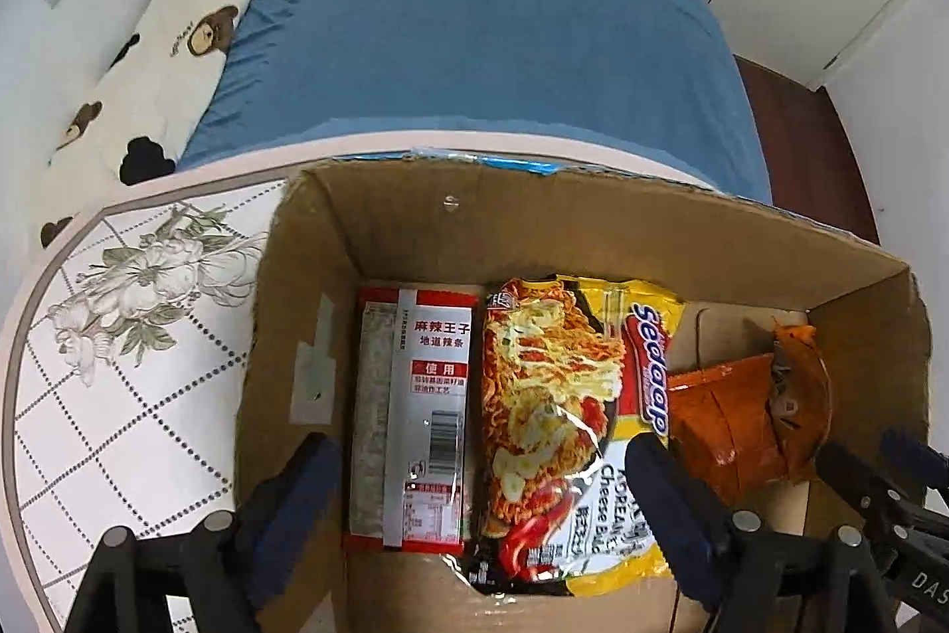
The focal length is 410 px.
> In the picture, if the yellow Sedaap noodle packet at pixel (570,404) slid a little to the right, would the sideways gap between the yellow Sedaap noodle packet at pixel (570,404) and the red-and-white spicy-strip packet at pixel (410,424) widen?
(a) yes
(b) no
a
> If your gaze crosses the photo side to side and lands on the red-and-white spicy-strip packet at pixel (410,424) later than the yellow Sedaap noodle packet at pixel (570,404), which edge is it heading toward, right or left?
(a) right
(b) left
b
